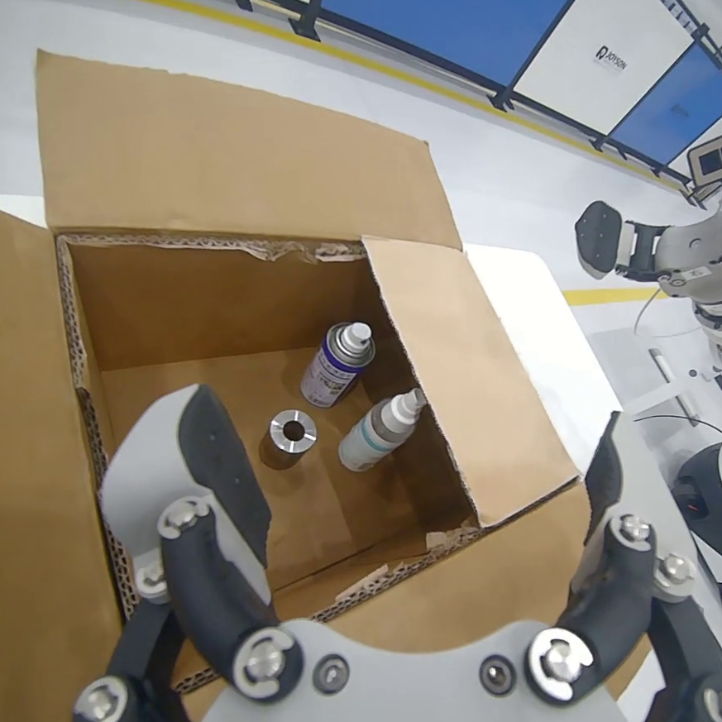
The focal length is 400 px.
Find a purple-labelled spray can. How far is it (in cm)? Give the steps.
Position in the image: (335, 365)
Opposite edges: (317, 352), (359, 375)
Size in pixels = √((359 - 317)² + (375 - 352)²) = 48 px
Real size ≈ 4.1 cm
Distance = focal length · real size / size in pixels = 400 · 4.1 / 48 = 34.2 cm
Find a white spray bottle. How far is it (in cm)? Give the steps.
Position in the image: (373, 434)
Opposite edges: (367, 412), (399, 445)
Size in pixels = √((399 - 367)² + (445 - 412)²) = 46 px
Real size ≈ 3.9 cm
Distance = focal length · real size / size in pixels = 400 · 3.9 / 46 = 33.9 cm
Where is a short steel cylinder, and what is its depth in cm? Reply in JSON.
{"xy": [288, 440], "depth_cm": 32.3}
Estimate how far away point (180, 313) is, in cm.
28.9
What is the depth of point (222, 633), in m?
0.06
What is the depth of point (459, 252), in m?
0.37
